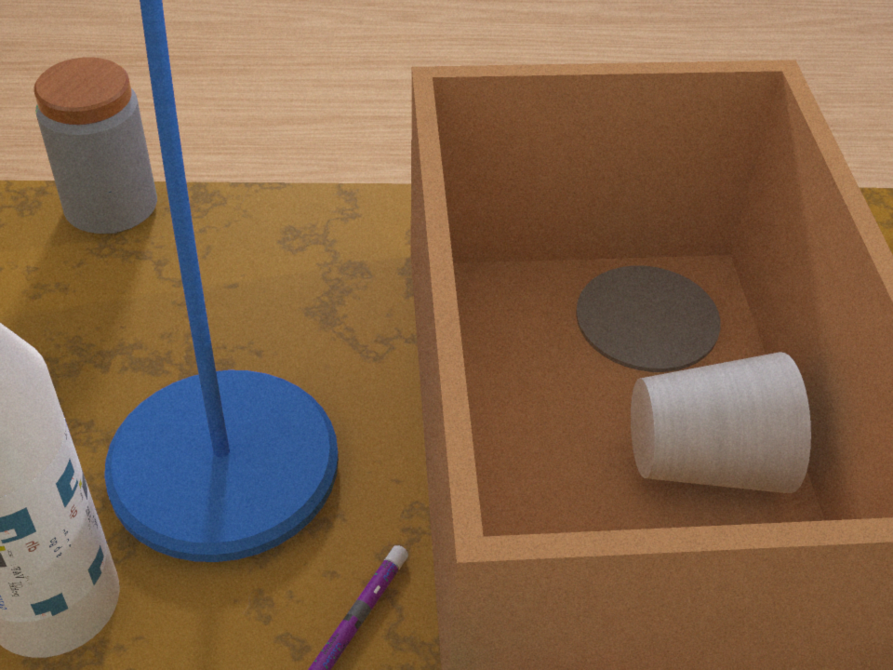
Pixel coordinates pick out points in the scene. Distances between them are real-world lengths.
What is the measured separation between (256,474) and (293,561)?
0.199 feet

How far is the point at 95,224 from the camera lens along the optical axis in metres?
0.87

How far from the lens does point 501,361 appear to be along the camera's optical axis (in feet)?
2.64

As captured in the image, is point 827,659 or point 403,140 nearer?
point 827,659

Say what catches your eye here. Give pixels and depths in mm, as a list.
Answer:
- jar (96, 144): 822 mm

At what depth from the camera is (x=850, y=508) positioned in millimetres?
680

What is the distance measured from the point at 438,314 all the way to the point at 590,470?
0.647 ft

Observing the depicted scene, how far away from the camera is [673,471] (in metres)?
0.69

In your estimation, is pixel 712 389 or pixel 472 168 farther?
pixel 472 168

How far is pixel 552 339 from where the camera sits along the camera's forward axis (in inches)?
32.32

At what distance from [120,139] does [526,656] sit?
1.596 ft

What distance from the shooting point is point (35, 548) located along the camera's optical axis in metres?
0.58

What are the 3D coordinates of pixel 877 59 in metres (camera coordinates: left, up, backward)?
(-0.822, 0.526, -2.184)

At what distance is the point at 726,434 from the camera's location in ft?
2.22

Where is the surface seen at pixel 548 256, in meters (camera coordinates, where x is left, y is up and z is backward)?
(-0.078, 0.060, -0.875)

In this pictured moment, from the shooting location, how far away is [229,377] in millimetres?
768

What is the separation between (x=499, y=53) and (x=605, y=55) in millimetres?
199

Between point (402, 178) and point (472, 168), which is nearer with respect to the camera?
point (472, 168)
